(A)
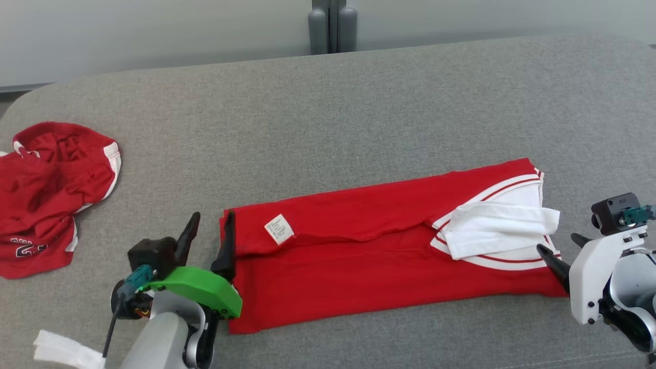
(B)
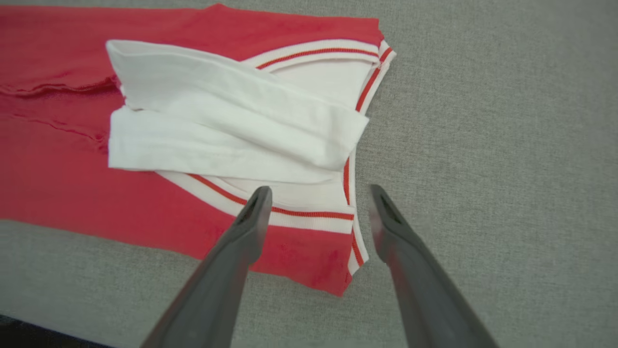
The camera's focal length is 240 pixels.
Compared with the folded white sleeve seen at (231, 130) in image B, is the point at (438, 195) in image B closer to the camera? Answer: no
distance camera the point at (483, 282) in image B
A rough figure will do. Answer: Depth: 15 centimetres.
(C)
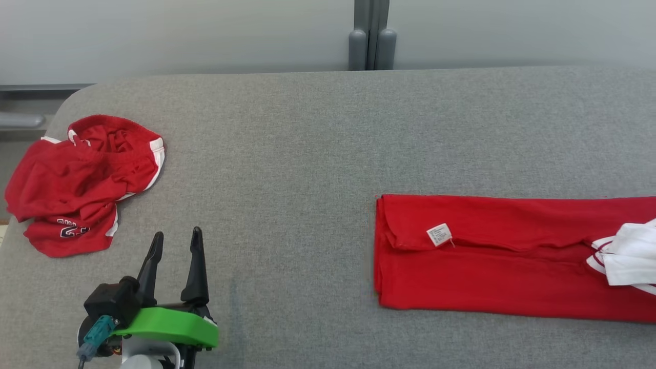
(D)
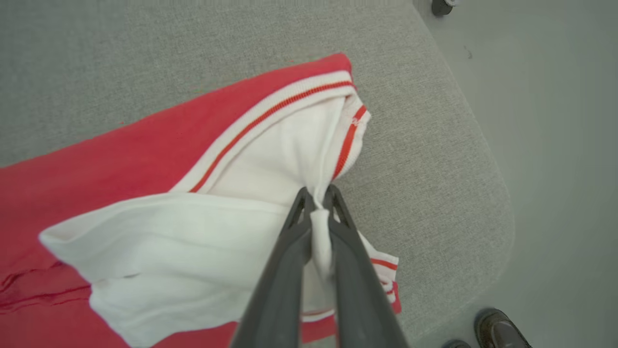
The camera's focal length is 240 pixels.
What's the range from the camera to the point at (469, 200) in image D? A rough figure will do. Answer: Close to 19 centimetres.
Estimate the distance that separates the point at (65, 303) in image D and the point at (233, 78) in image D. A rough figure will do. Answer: About 19 centimetres.
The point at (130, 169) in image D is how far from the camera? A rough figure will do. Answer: The depth is 16 centimetres.
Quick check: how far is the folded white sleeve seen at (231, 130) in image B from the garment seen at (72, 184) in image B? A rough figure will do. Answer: My estimate is 12 centimetres.
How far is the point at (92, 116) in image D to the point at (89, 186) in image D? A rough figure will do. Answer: ~5 centimetres
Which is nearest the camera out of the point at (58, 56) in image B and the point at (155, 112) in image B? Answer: Going with the point at (155, 112) in image B.
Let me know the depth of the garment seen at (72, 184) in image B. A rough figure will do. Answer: Roughly 15 centimetres.
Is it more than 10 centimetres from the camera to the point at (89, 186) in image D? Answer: yes
